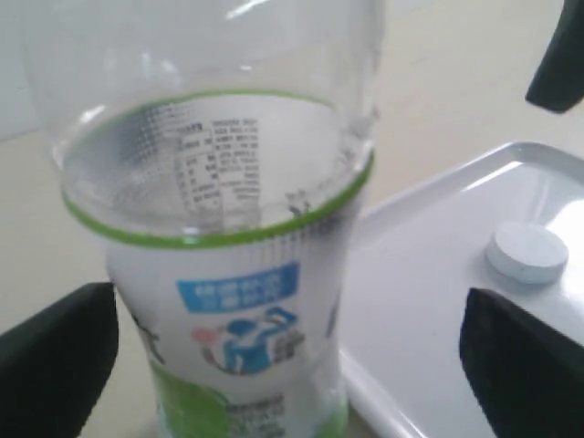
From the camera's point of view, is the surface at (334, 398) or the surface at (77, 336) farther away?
The surface at (334, 398).
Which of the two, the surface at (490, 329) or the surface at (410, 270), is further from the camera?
The surface at (410, 270).
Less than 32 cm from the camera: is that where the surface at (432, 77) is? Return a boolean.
False
